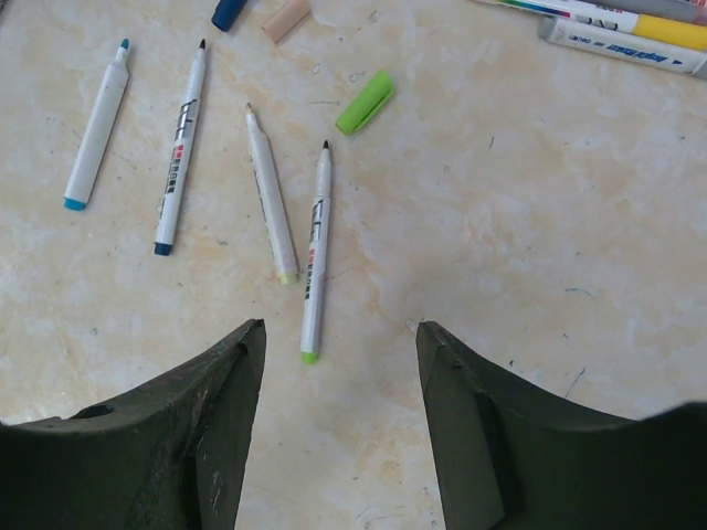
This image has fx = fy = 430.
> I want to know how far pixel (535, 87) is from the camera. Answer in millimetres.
I'd say 257mm.
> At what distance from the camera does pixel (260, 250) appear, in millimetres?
268mm.
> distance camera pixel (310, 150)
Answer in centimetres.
Looks like 26.6cm.
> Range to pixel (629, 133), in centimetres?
25.4cm from the camera.
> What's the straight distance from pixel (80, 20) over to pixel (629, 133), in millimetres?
Roughly 348mm.
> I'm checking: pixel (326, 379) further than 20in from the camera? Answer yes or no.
no
